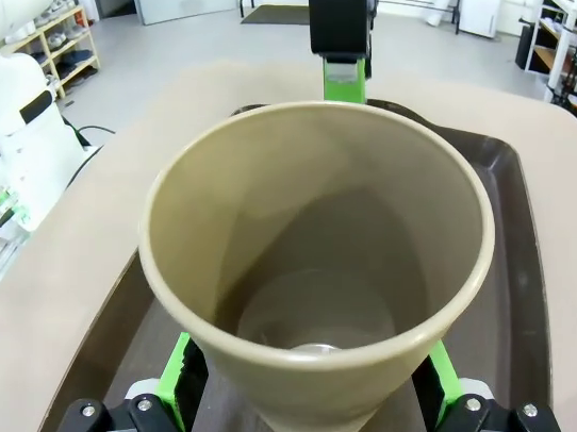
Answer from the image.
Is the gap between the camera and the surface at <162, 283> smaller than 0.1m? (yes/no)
Yes.
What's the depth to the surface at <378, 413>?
Approximately 0.198m.
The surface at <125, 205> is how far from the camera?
Approximately 0.343m.
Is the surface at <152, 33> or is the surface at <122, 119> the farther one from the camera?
The surface at <152, 33>.
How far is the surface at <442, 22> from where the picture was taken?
Approximately 3.217m.
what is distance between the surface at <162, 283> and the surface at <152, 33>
Approximately 4.066m.
